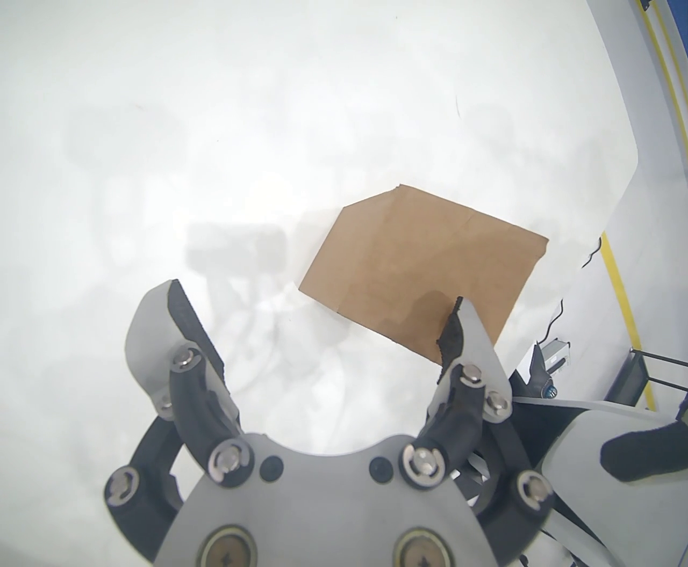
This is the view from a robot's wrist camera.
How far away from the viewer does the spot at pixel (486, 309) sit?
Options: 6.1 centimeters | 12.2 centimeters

12.2 centimeters

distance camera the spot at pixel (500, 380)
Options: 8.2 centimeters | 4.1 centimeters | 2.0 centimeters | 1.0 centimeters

8.2 centimeters

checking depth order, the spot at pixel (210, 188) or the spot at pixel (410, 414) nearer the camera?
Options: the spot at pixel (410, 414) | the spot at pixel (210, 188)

the spot at pixel (210, 188)

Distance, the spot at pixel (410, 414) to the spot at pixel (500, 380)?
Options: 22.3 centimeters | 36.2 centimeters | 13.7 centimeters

22.3 centimeters

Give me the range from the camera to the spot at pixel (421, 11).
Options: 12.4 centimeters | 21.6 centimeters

21.6 centimeters

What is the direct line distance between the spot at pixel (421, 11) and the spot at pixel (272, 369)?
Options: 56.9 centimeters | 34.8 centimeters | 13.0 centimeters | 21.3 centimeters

34.8 centimeters

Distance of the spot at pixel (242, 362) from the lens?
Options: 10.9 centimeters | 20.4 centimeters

20.4 centimeters

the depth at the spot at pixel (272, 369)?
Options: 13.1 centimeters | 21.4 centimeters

21.4 centimeters

